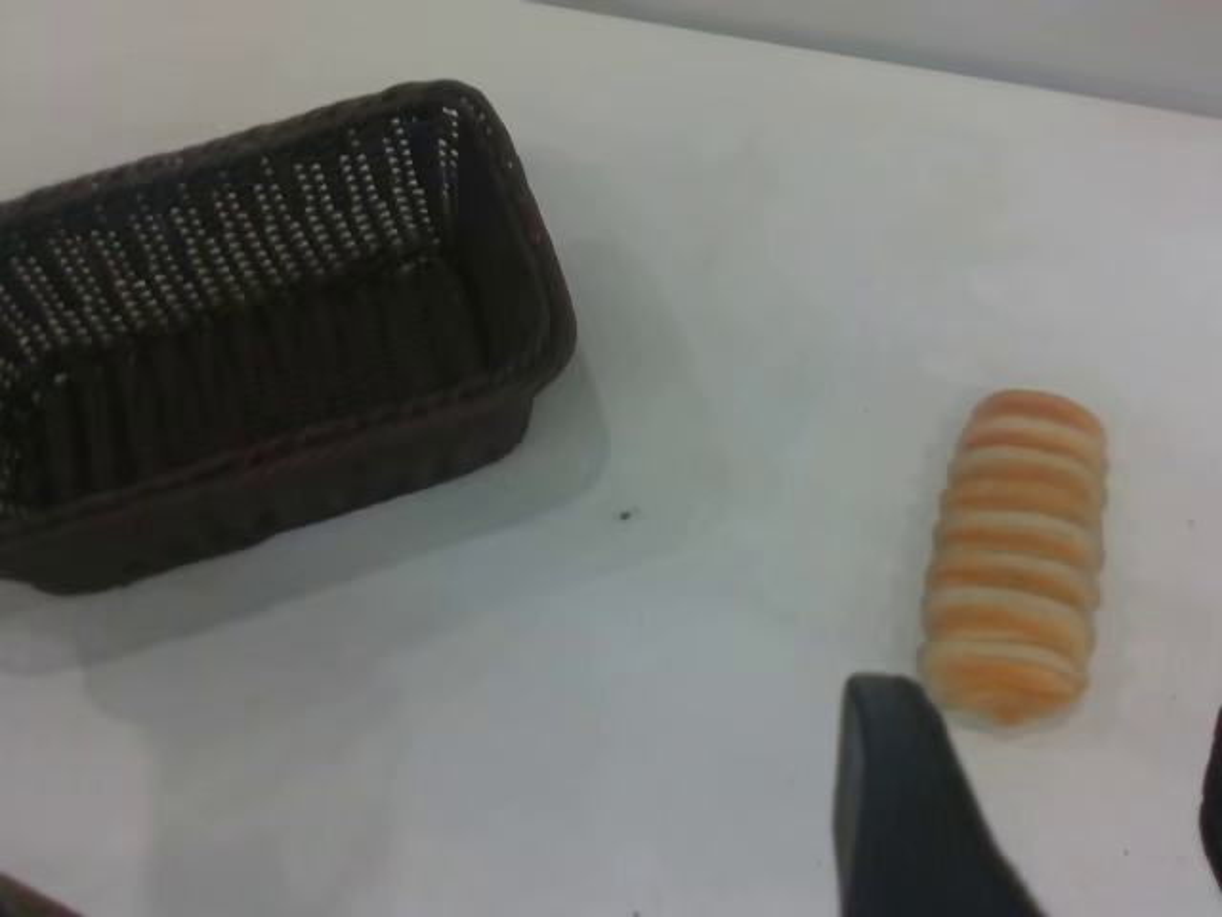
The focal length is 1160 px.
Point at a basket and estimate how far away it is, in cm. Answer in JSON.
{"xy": [268, 323], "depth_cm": 58.9}
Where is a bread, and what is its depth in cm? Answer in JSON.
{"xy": [1011, 556], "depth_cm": 44.5}
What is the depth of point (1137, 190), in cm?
58.9
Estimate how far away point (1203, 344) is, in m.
0.536
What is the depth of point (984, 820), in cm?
43.8
